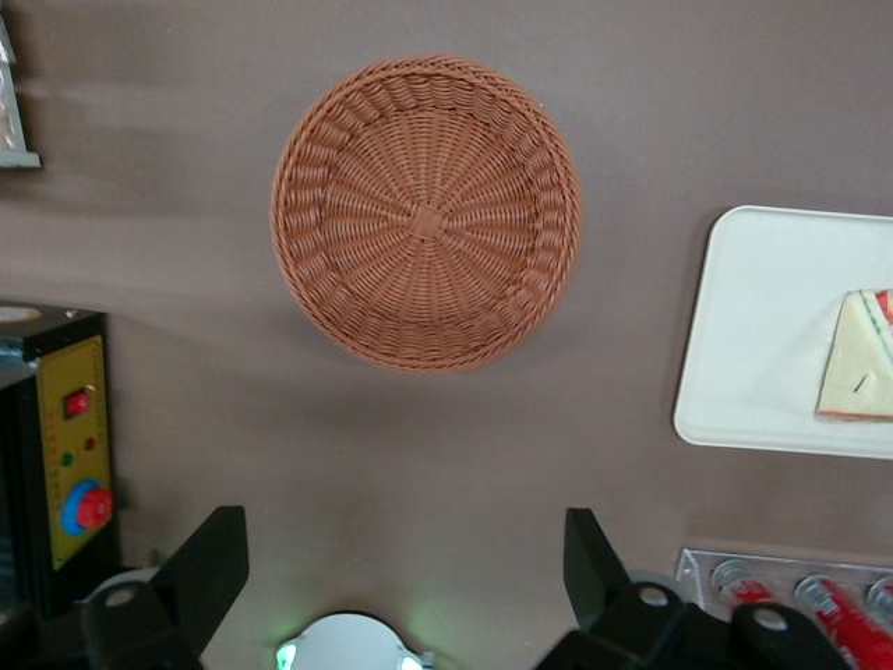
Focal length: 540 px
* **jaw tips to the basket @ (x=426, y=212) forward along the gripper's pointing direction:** 0.407m.
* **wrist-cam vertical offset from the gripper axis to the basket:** Up by 0.117m.
